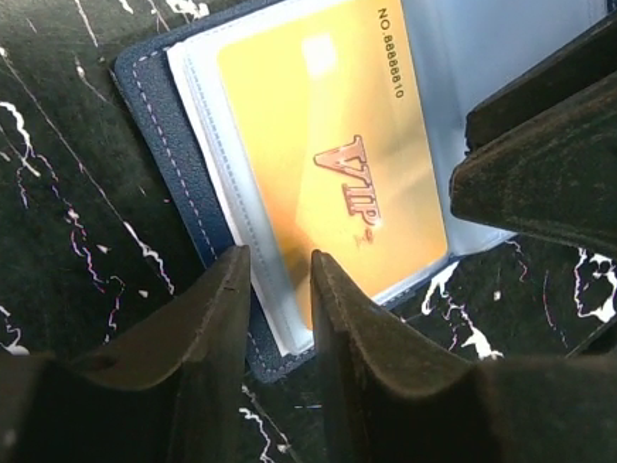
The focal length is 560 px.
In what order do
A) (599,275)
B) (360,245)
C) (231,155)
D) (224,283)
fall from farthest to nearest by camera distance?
(599,275)
(360,245)
(231,155)
(224,283)

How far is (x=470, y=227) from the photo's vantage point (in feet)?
0.583

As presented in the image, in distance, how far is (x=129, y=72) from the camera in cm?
13.1

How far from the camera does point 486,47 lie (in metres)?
0.159

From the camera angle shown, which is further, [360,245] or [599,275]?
[599,275]

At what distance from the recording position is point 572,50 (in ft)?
0.416

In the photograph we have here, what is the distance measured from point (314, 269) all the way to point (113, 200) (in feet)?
0.179

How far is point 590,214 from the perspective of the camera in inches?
4.57

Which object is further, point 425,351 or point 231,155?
point 231,155

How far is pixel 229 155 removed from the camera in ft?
0.451

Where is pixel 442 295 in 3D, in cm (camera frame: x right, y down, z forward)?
(4.7, 2.2, 19.8)

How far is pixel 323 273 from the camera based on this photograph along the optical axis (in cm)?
13.0

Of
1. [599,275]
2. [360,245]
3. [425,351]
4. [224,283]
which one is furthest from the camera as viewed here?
[599,275]

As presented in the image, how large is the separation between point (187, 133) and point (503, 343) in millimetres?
150

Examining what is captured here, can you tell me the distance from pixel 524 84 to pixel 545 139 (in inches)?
1.20

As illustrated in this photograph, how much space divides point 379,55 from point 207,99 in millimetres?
50

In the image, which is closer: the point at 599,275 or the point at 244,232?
the point at 244,232

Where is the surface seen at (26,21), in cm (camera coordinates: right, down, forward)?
(-6.3, -4.7, 11.8)

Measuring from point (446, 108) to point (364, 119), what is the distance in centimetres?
2.7

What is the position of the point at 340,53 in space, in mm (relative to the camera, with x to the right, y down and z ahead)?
(8, -46, 142)

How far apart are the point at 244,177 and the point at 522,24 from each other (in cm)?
9.5

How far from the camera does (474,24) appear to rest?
0.156 meters

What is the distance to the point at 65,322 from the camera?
0.144 meters
